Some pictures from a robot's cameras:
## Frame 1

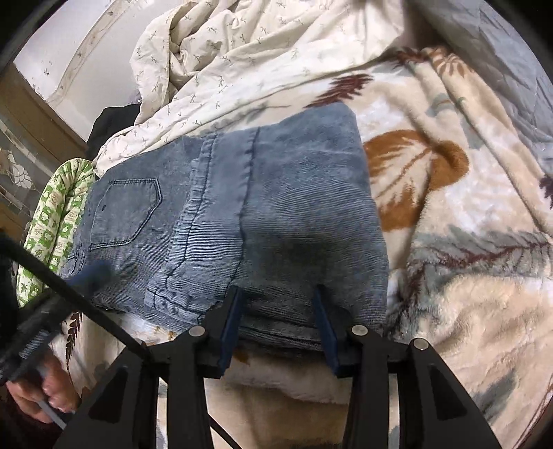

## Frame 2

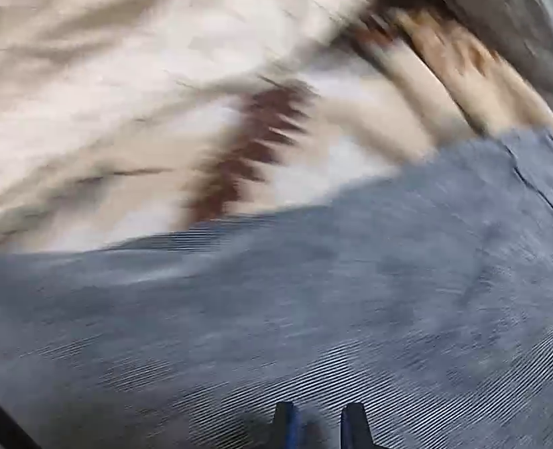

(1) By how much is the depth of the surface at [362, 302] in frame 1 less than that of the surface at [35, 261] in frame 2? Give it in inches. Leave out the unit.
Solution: 3.6
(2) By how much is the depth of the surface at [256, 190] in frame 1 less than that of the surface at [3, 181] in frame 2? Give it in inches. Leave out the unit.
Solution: 3.5
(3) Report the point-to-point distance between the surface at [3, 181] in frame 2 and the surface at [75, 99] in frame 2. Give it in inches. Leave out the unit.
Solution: 3.3
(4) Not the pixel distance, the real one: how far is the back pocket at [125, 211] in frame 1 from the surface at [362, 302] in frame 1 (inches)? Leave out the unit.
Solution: 10.8
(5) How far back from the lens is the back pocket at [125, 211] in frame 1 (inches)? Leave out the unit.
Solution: 8.7
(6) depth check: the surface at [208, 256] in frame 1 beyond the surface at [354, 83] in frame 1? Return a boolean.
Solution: false
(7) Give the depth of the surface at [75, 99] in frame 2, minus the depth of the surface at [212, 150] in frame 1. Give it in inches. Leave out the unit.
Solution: 3.8
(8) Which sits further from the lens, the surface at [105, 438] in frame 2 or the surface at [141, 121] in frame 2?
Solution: surface at [141, 121] in frame 2
